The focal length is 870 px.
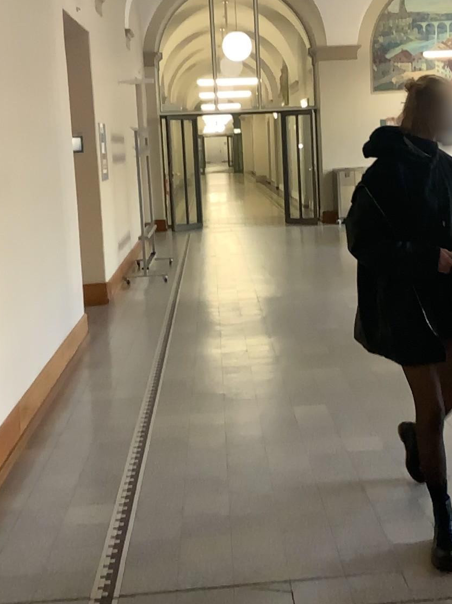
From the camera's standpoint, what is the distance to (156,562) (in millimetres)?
3320

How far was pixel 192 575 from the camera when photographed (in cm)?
321

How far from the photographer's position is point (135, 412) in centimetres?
506

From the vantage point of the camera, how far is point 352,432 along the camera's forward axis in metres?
4.57

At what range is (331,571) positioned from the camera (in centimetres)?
316

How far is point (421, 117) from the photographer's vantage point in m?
3.24

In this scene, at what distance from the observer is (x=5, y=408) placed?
452 cm

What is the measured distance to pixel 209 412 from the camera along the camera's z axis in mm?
4980
